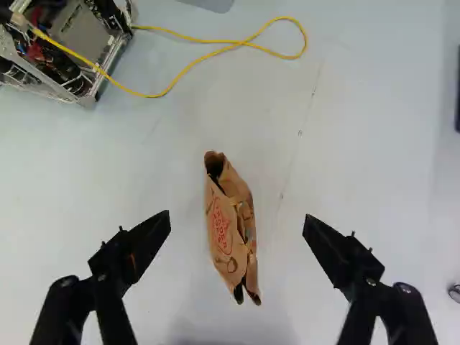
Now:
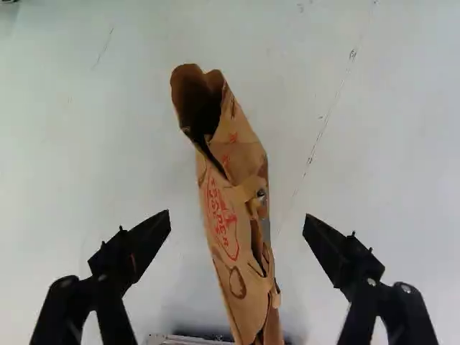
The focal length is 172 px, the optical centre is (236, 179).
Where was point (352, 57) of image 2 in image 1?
[300, 134]
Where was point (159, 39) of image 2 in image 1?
[185, 127]
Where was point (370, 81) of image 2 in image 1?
[313, 147]
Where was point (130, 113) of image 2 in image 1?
[163, 169]
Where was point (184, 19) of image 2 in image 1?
[200, 117]
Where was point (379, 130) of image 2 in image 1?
[324, 175]
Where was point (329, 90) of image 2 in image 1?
[288, 153]
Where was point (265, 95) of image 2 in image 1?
[249, 157]
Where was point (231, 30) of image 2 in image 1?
[228, 122]
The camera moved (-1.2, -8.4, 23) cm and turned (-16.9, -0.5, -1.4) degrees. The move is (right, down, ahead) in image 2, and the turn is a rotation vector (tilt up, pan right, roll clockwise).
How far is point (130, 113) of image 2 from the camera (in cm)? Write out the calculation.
In image 1: (163, 169)
Lens distortion: small
Corrected for the turn = (163, 169) rotated by (16.9, 0.5, 1.4) degrees = (161, 114)
Shift in x = 161 - 130 = 31 px
Pixels from centre = 161 - 236 = -75 px
Depth = (focal length · move right - pixels from centre · move ahead) / shift = (172 · (-1.2) - (-75) · 23) / 31 = (-206.4 - (-1725)) / 31 = 1518.6 / 31 = 49.0 cm
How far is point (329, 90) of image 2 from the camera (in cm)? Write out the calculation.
In image 1: (288, 153)
Lens distortion: small
Corrected for the turn = (288, 153) rotated by (16.9, 0.5, 1.4) degrees = (296, 98)
Shift in x = 296 - 329 = -33 px
Pixels from centre = 296 - 236 = 60 px
Depth = (focal length · move right - pixels from centre · move ahead) / shift = (172 · (-1.2) - 60 · 23) / (-33) = (-206.4 - 1380) / (-33) = -1586.4 / (-33) = 48.1 cm
